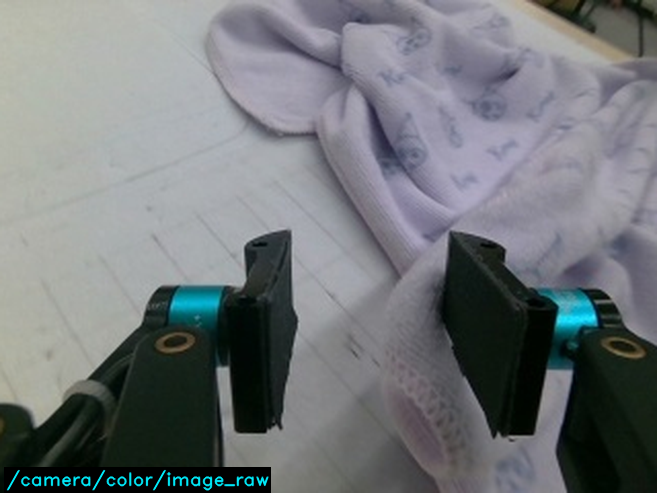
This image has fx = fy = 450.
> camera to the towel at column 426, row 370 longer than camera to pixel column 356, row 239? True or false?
False
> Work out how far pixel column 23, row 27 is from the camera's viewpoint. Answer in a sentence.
From the look of it, pixel column 23, row 27 is 238 millimeters from the camera.
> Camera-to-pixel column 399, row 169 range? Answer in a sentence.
The z-distance from the camera to pixel column 399, row 169 is 208 millimeters.
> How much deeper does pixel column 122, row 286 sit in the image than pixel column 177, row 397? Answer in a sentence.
Seen from the camera, pixel column 122, row 286 lies further off than pixel column 177, row 397 by about 95 millimeters.
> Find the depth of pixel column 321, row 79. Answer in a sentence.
In this image, the depth of pixel column 321, row 79 is roughly 265 millimeters.
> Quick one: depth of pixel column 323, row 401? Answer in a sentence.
The z-distance from the camera to pixel column 323, row 401 is 142 millimeters.
